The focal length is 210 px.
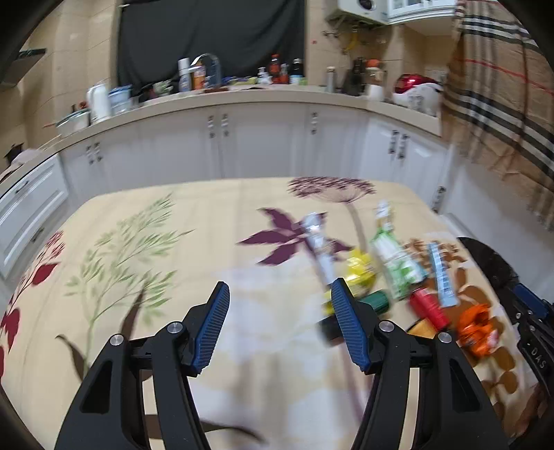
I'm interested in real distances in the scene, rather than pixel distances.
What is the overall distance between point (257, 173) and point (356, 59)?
1112 millimetres

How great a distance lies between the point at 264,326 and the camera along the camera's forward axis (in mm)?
172

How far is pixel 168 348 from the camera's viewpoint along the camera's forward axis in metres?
0.061

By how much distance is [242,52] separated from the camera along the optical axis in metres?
1.101

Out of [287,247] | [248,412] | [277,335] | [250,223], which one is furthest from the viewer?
[250,223]

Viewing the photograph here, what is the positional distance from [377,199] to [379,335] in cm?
32.7

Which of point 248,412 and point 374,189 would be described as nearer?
point 248,412

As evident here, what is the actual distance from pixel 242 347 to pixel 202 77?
1645 millimetres

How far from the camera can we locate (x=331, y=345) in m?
0.157

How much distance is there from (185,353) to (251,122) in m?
1.052

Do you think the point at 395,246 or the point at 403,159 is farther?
the point at 403,159

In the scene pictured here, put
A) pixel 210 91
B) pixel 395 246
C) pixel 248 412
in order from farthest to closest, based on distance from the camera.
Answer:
pixel 210 91, pixel 395 246, pixel 248 412

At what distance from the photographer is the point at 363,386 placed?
12.6 cm

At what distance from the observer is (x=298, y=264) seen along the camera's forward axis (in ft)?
0.758

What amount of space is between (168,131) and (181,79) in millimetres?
676

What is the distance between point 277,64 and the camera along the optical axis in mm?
1194

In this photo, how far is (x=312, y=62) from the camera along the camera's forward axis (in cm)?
116.7

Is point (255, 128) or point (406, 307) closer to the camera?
point (406, 307)

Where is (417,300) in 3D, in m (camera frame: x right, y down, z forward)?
(0.135, 0.067, 0.169)

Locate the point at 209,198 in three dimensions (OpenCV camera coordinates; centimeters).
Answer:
(-12.0, -5.8, 34.3)

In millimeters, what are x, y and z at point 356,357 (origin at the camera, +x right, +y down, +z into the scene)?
(30, 49, 69)

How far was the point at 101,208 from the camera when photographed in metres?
0.326

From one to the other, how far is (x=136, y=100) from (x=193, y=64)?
1.619 ft
